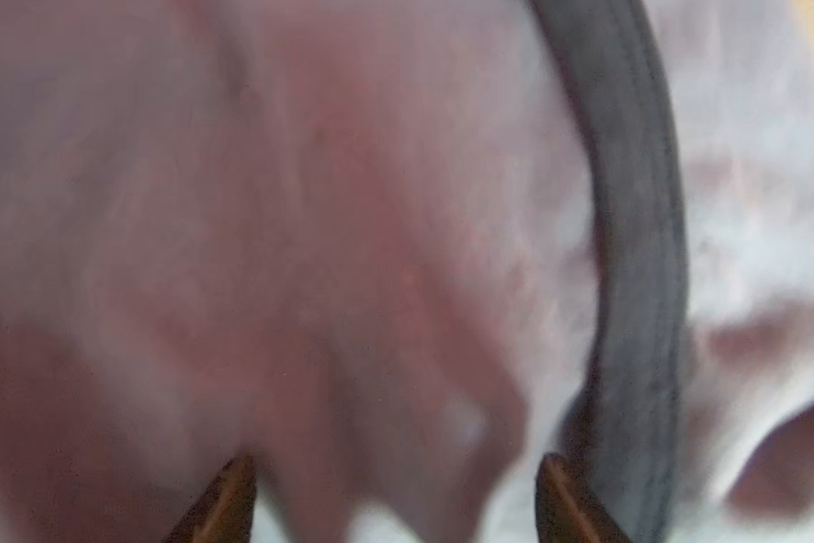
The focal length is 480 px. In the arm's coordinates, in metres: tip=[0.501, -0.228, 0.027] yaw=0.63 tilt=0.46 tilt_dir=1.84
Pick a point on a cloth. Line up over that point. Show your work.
Cloth: pixel (155, 175)
Spot straight below the gripper: (391, 464)
Gap right in the image ≈ -0.045 m
Gap up in the image ≈ 0.057 m
Image right, in the arm's axes = (cos(yaw), sin(yaw)) = (cos(0.63), sin(0.63)) = (0.808, 0.589)
Image up, in the arm's axes = (-sin(yaw), cos(yaw)) = (-0.589, 0.808)
Move = gap right × image right + gap up × image up = -0.045 × (0.808, 0.589) + 0.057 × (-0.589, 0.808) = (-0.070, 0.020) m
New position = tip + move = (0.501, -0.228) + (-0.070, 0.020) = (0.431, -0.208) m
Length of the move = √((-0.070)² + 0.020²) = 0.073 m
Already lined up (within 0.02 m)? 0.073 ≥ 0.02, so no
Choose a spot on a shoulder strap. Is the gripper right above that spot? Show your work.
Shoulder strap: pixel (581, 18)
Spot straight below the gripper: (391, 464)
Gap right in the image ≈ 0.039 m
Gap up in the image ≈ 0.086 m
Image right, in the arm's axes = (cos(yaw), sin(yaw)) = (cos(0.63), sin(0.63)) = (0.808, 0.589)
Image up, in the arm's axes = (-sin(yaw), cos(yaw)) = (-0.589, 0.808)
Move = gap right × image right + gap up × image up = 0.039 × (0.808, 0.589) + 0.086 × (-0.589, 0.808) = (-0.019, 0.092) m
New position = tip + move = (0.501, -0.228) + (-0.019, 0.092) = (0.482, -0.136) m
Length of the move = √((-0.019)² + 0.092²) = 0.094 m
Lined up (within 0.02 m)? 0.094 ≥ 0.02, so no
